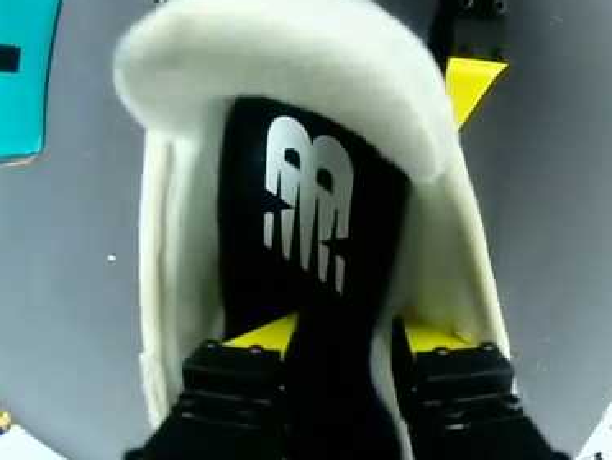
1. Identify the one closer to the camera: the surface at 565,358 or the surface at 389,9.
The surface at 389,9.
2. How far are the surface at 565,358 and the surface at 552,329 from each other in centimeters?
3.2 cm.
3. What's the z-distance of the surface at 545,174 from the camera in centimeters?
13.4 cm.
